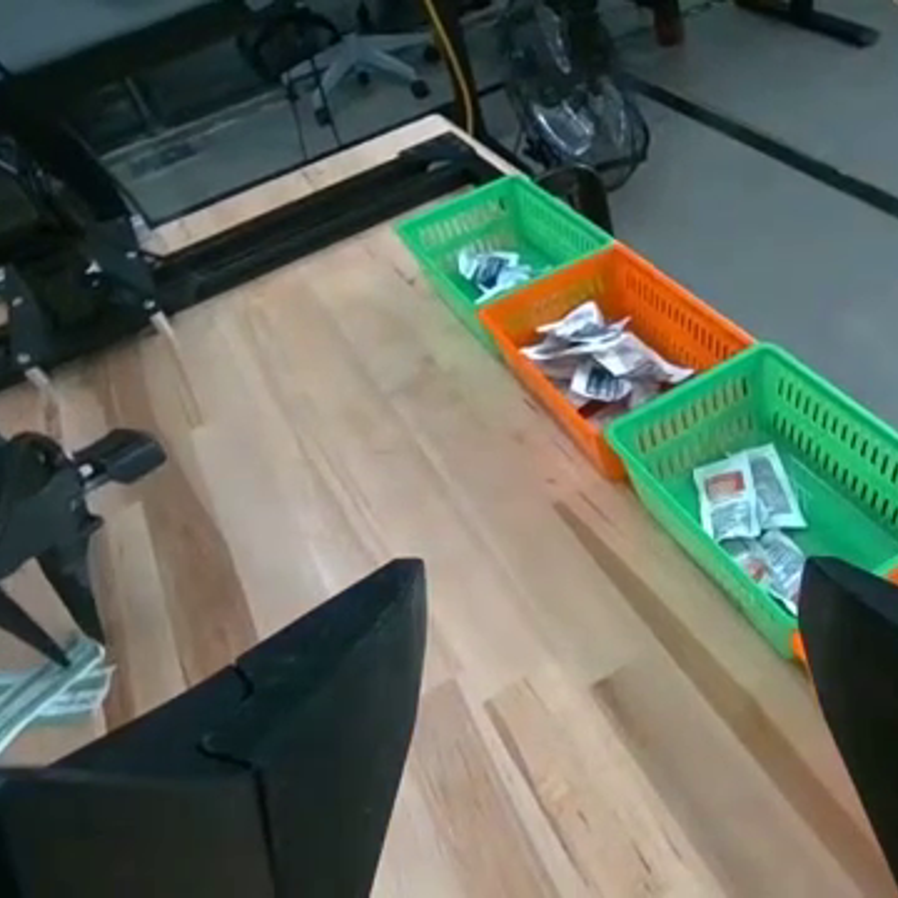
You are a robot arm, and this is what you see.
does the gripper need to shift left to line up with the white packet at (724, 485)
no

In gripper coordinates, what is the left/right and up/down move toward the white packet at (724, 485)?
right by 8.6 centimeters / down by 12.1 centimeters

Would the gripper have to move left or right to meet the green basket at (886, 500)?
right

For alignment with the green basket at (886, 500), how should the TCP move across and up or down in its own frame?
right by 16.0 centimeters / down by 11.2 centimeters

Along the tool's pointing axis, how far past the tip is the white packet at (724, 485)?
31.7 centimeters

